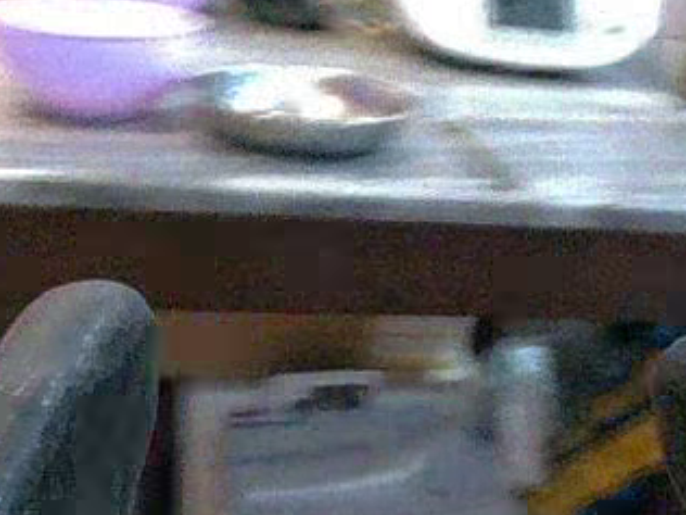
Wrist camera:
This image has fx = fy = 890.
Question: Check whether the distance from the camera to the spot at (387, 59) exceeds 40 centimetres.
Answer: yep

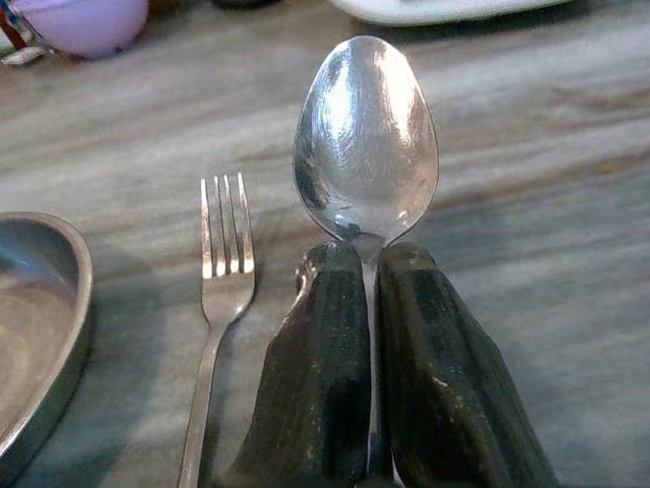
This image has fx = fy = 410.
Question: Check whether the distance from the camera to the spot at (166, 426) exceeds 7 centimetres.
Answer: yep

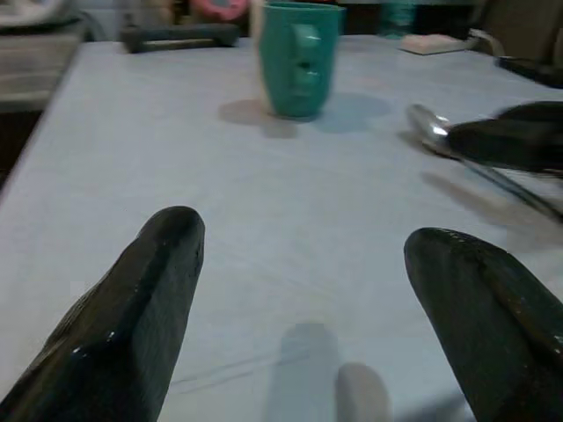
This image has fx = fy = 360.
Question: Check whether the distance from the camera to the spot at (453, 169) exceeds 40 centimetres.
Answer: nope

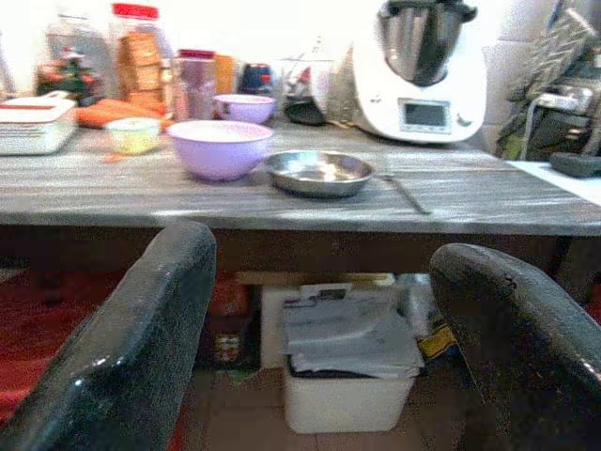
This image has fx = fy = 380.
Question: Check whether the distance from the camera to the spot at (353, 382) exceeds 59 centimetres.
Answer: yep

